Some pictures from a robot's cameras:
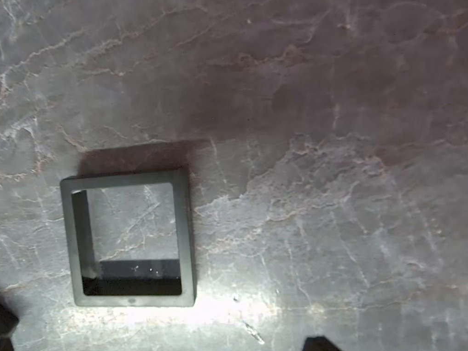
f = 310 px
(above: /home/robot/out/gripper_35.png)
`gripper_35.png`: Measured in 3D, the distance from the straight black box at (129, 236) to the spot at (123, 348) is 2.8 inches.
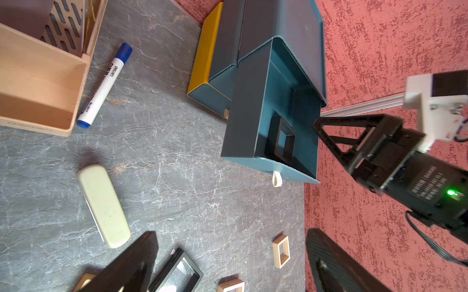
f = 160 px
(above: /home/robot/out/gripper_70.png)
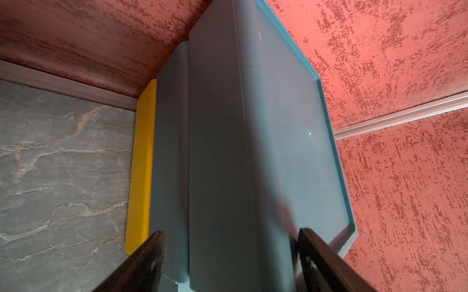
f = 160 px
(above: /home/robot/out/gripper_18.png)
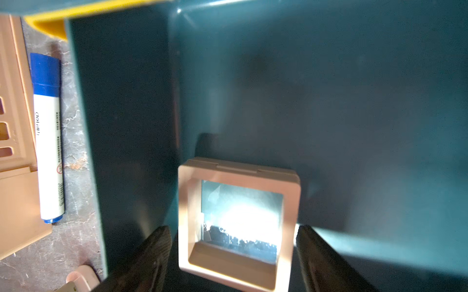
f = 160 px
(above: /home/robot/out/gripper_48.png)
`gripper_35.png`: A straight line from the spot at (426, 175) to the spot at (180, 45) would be 5.5 inches long.
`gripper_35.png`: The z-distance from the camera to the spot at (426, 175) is 7.3 inches.
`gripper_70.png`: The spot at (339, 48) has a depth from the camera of 18.4 inches.
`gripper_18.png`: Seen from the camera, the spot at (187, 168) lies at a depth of 5.3 inches.
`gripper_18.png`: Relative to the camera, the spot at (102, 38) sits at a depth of 7.2 inches.
